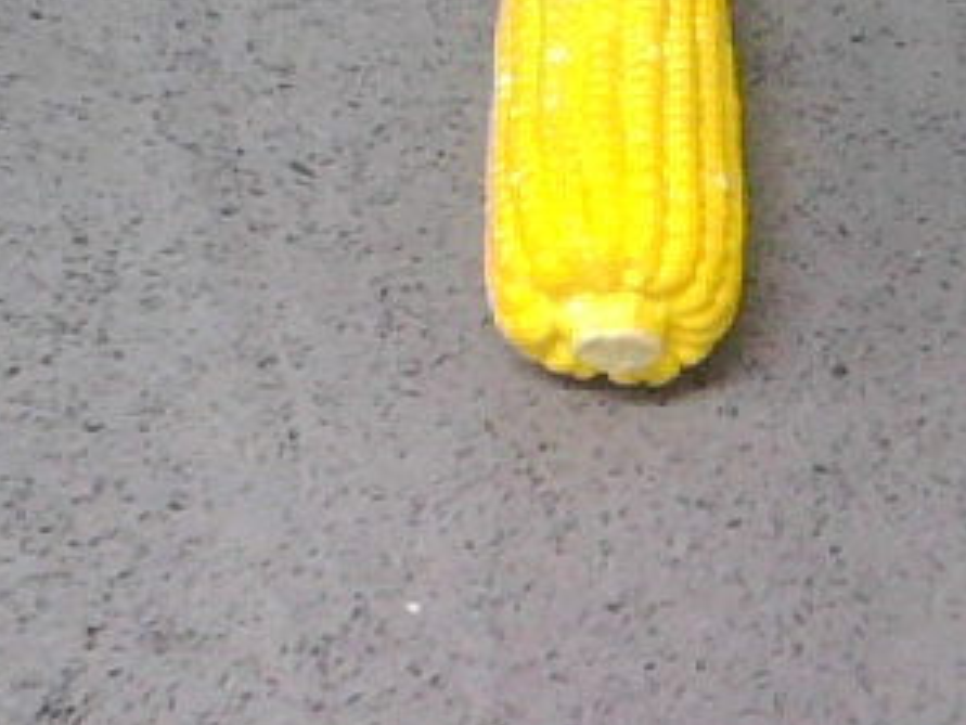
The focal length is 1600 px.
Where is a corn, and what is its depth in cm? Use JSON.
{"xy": [616, 108], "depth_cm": 30.8}
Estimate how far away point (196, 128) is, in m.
0.361
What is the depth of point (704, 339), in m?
0.309
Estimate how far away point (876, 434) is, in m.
0.325
